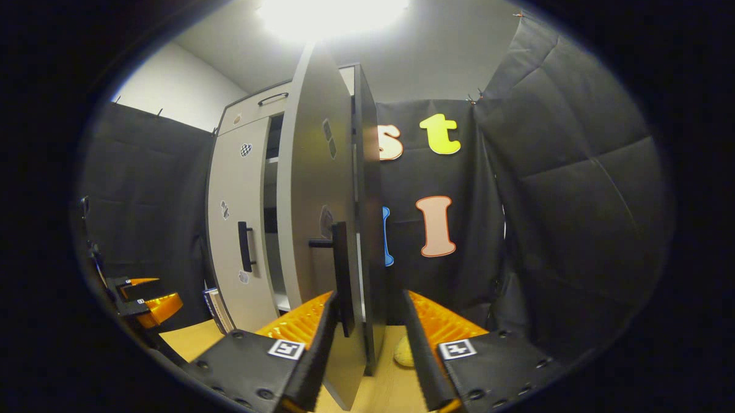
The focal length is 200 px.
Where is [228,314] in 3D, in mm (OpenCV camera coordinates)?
(-505, 434, 470)

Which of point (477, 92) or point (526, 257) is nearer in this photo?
point (526, 257)

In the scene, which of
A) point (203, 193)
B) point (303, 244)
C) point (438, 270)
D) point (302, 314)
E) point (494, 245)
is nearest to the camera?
point (302, 314)

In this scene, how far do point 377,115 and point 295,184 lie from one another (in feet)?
3.476

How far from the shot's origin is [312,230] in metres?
0.197

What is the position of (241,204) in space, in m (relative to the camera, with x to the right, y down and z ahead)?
(-0.339, -0.007, 0.451)

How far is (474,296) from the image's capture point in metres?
0.790

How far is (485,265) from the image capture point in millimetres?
783

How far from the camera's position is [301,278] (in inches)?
6.24

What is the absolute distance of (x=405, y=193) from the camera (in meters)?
0.940

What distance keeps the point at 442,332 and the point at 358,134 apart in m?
0.410

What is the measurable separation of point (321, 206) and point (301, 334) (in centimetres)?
16.9

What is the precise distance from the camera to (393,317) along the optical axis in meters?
0.885

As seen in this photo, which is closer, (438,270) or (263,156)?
(263,156)

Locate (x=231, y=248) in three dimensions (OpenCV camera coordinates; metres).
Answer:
(-0.390, 0.133, 0.455)

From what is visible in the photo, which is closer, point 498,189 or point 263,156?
point 263,156

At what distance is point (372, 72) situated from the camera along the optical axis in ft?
3.756

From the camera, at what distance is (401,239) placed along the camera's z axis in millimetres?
917

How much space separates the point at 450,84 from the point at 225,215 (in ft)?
4.756

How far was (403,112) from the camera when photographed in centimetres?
101.5

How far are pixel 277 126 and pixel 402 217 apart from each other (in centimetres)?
69.5

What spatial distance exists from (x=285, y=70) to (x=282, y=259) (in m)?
2.431

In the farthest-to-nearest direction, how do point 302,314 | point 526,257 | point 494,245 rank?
point 494,245 → point 526,257 → point 302,314
